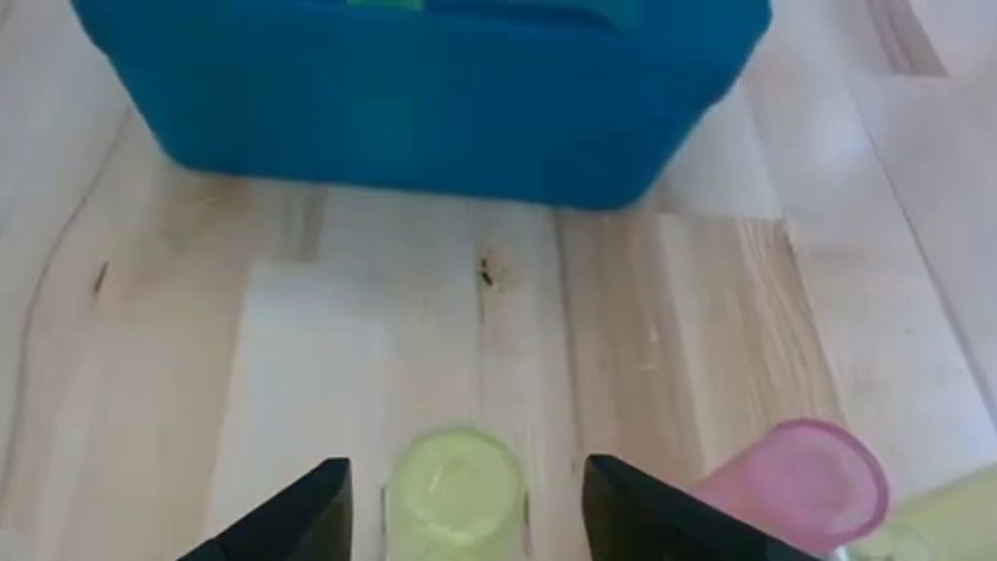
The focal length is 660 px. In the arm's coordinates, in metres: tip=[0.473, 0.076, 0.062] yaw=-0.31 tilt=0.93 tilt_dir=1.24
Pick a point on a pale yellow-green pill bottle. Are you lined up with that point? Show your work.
Pale yellow-green pill bottle: pixel (454, 501)
Going straight down, the gripper lands at: (476, 490)
Offset right in the picture ≈ -0.004 m
Offset up in the picture ≈ -0.001 m
Picture right, in the arm's axes = (cos(yaw), sin(yaw)) = (cos(-0.31), sin(-0.31)) = (0.952, -0.305)
Picture up, in the arm's axes = (-sin(yaw), cos(yaw)) = (0.305, 0.952)
Move = offset right · picture right + offset up · picture up = -0.004 · (0.952, -0.305) + (-0.001) · (0.305, 0.952) = (-0.004, 0.000) m
New position = tip + move = (0.473, 0.076) + (-0.004, 0.000) = (0.469, 0.076) m
Distance to move = √((-0.004)² + 0.000²) = 0.004 m
Lined up (within 0.02 m)? 0.004 < 0.02, so yes
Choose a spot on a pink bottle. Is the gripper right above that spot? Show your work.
Pink bottle: pixel (802, 486)
Going straight down, the gripper lands at: (476, 490)
Offset right in the picture ≈ 0.057 m
Offset up in the picture ≈ 0.002 m
Picture right, in the arm's axes = (cos(yaw), sin(yaw)) = (cos(-0.31), sin(-0.31)) = (0.952, -0.305)
Picture up, in the arm's axes = (-sin(yaw), cos(yaw)) = (0.305, 0.952)
Move = offset right · picture right + offset up · picture up = 0.057 · (0.952, -0.305) + 0.002 · (0.305, 0.952) = (0.055, -0.015) m
New position = tip + move = (0.473, 0.076) + (0.055, -0.015) = (0.528, 0.061) m
Distance to move = √(0.055² + (-0.015)²) = 0.057 m
Lined up (within 0.02 m)? 0.057 ≥ 0.02, so no
